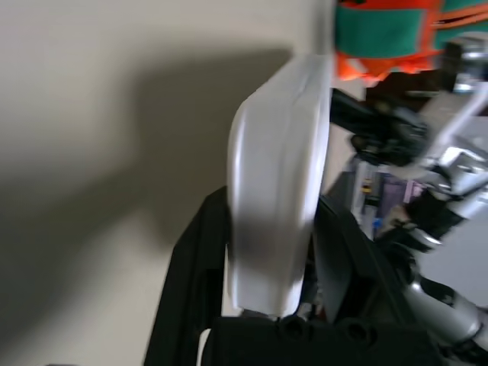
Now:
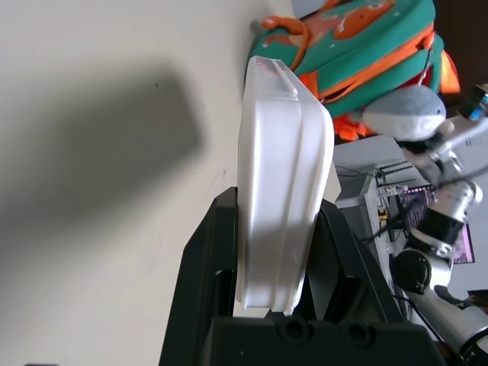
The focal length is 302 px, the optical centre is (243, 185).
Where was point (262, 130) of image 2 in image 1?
moved
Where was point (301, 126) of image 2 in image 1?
moved
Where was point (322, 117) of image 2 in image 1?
moved
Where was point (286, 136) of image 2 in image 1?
moved
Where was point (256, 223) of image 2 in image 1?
moved
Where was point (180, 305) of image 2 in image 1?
on the gripper
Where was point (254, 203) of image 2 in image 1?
moved
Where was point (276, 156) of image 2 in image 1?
moved
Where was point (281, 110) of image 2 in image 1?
moved
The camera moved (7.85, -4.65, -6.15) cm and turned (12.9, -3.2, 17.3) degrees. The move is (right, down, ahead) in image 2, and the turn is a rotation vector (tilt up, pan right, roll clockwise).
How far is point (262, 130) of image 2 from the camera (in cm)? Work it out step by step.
In image 1: it moved, so can't triangulate
Estimated depth ≈ 9.2 cm
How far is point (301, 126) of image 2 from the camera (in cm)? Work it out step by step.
In image 1: it moved, so can't triangulate
Estimated depth ≈ 9.2 cm
